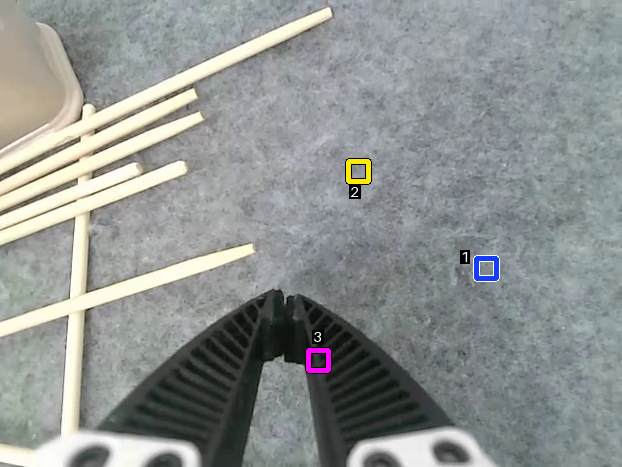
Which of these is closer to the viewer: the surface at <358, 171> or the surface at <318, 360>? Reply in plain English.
Closer: the surface at <318, 360>
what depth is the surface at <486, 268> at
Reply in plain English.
153 millimeters or so.
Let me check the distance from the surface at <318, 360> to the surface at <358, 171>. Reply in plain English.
Looks like 91 millimeters.
